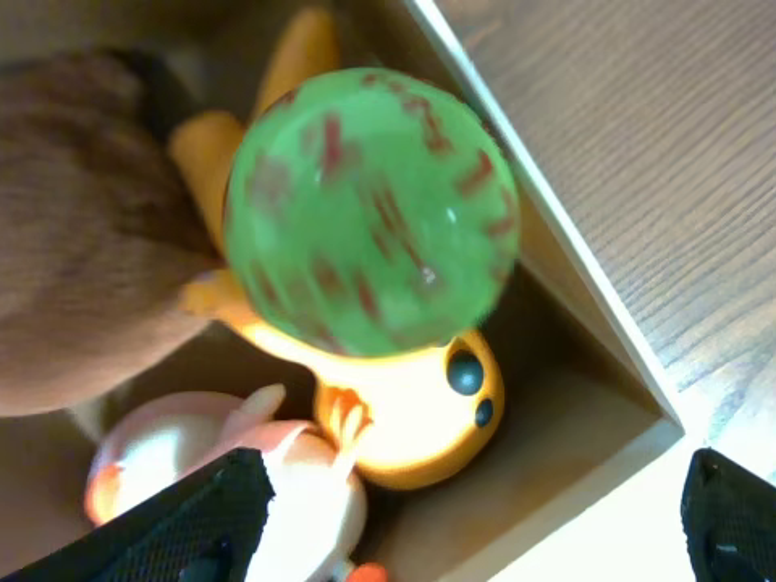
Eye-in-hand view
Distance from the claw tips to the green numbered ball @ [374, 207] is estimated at 2.0 in.
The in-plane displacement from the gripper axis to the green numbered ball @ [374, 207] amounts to 0.6 in left and 1.7 in up.
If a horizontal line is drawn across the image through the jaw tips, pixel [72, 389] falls above it.
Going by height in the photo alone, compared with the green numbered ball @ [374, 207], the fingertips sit lower.
